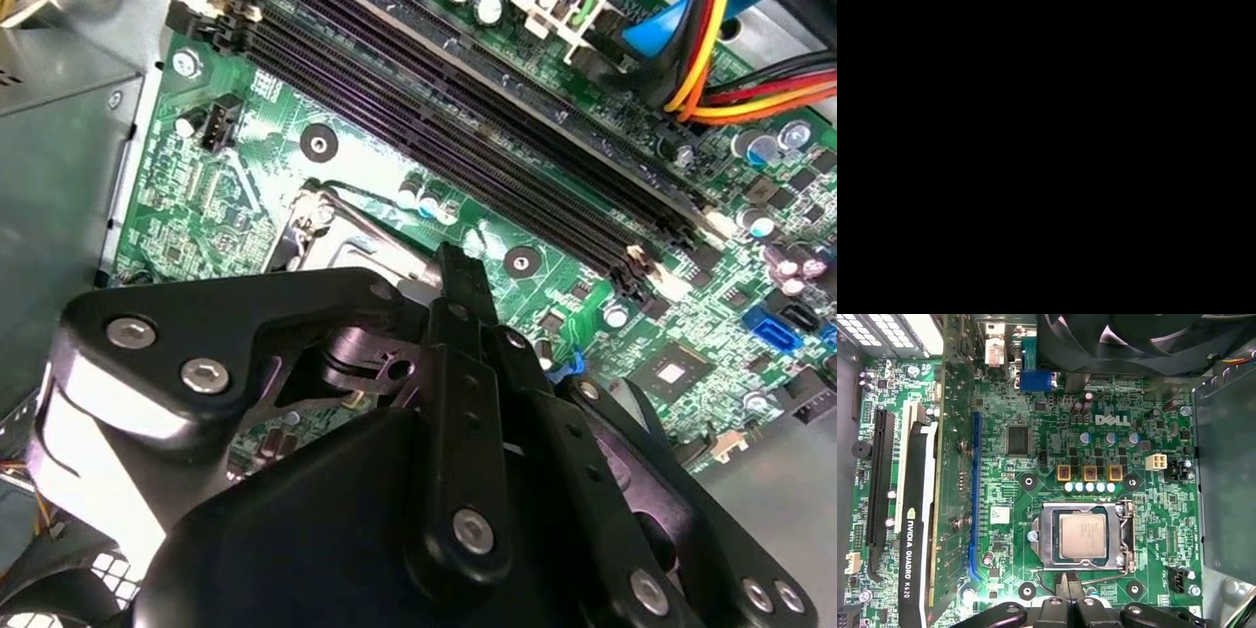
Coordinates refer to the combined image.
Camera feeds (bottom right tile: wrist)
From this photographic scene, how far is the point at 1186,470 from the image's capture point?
192 mm

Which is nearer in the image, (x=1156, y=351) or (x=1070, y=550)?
(x=1156, y=351)

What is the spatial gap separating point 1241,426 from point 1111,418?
0.082 meters

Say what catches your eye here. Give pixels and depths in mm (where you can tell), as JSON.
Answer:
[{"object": "fan", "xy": [1131, 340]}, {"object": "cpu", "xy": [1083, 536], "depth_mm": 177}, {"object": "green motherboard", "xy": [1034, 413], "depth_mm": 190}, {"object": "black graphics card", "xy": [915, 530], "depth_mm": 108}]

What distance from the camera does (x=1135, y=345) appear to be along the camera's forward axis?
131mm

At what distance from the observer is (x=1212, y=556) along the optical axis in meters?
0.188

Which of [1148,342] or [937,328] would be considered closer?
[1148,342]

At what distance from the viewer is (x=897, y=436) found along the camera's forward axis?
0.180 m

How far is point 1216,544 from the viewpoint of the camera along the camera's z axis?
18.4 cm

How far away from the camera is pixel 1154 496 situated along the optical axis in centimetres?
19.0

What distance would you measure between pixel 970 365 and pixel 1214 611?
0.245m

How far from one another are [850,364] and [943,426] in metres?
0.125

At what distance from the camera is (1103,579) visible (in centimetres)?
18.0

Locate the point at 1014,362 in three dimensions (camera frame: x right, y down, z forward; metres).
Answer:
(-0.024, -0.082, 0.189)

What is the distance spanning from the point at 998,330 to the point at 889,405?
9.4cm

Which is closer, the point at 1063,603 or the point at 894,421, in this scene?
the point at 1063,603

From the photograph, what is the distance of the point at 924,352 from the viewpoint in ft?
0.595

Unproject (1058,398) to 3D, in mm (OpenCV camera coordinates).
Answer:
(9, -57, 192)
